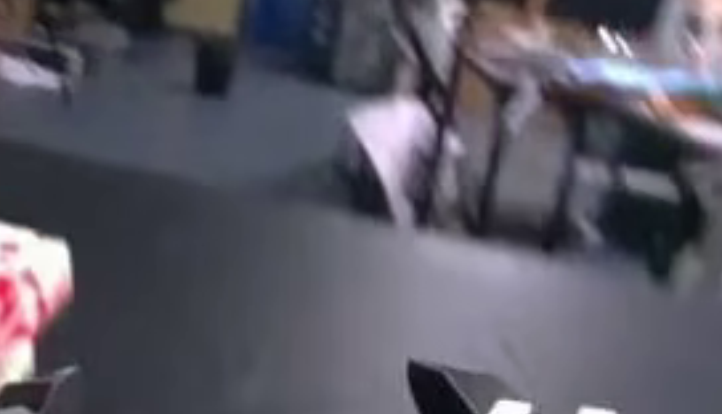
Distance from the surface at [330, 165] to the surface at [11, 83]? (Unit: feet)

About 6.1ft.

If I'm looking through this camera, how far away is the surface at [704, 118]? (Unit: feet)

About 5.7ft.

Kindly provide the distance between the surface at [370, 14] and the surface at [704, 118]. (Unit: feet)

About 16.1ft.

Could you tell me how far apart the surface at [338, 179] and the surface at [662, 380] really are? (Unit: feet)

About 11.6ft.

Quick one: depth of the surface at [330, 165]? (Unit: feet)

About 13.8ft.

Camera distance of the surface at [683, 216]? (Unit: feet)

About 7.9ft.

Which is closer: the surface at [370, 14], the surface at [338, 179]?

The surface at [338, 179].

